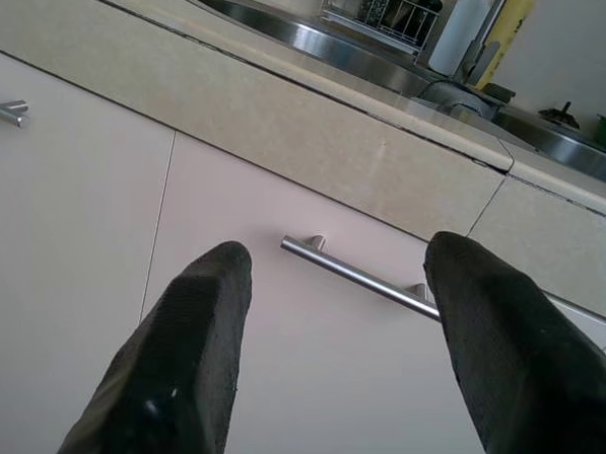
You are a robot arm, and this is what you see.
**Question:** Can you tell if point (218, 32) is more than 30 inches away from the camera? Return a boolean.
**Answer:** False

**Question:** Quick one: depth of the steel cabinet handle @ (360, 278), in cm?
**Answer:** About 32.8 centimeters.

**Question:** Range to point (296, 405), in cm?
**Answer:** About 44.9 centimeters.

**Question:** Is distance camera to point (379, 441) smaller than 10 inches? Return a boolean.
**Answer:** False

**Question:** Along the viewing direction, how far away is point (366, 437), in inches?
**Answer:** About 17.4 inches.

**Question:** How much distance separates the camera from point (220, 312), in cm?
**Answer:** About 7.1 centimeters.

